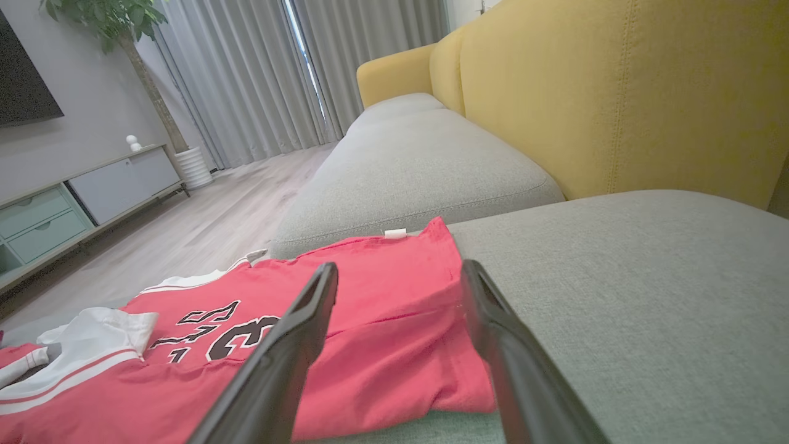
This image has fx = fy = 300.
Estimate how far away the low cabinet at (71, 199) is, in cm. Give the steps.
Physical size ~ 36.1 cm
Endpoints: (60, 180), (92, 236)
Size in the image = sqrt((92 - 60)**2 + (236 - 180)**2) = 64 px
Distance = focal length * physical size / size in the image = 300 * 36.1 / 64 = 169.2 cm
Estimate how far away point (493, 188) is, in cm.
51.8
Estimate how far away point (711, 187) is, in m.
0.436
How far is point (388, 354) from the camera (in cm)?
19.0
